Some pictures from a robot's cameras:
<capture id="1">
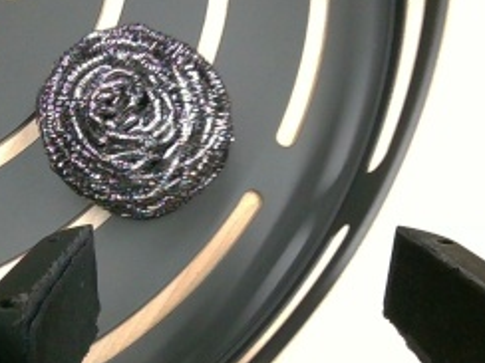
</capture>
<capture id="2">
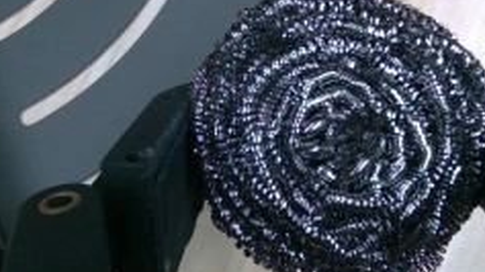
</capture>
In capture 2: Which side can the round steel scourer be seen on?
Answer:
right
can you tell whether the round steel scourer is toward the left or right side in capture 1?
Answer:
left
